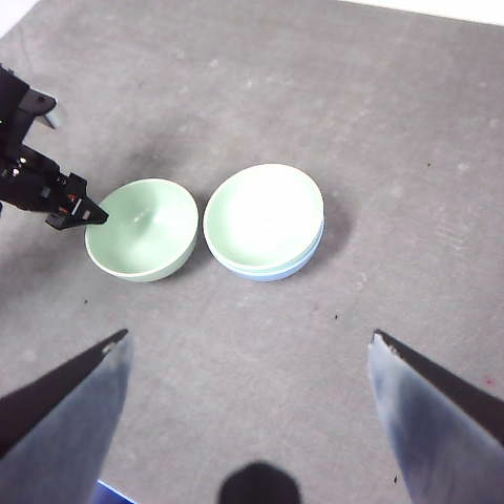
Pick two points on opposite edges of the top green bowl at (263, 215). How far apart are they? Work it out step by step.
Actual span ≈ 13.2 cm
Edge pixels: (204, 217), (322, 217)
Apparent span = 322 − 204 = 118 px
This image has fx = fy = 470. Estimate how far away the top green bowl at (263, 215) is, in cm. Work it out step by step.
Distance = focal length × actual span / apparent span = 470 × 13.2 / 118 = 52.6 cm
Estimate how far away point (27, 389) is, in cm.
9.3
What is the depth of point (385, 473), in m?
0.435
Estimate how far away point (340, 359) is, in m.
0.491
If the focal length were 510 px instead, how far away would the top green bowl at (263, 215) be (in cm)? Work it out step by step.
Distance = focal length × actual span / apparent span = 510 × 13.2 / 118 = 57.1 cm
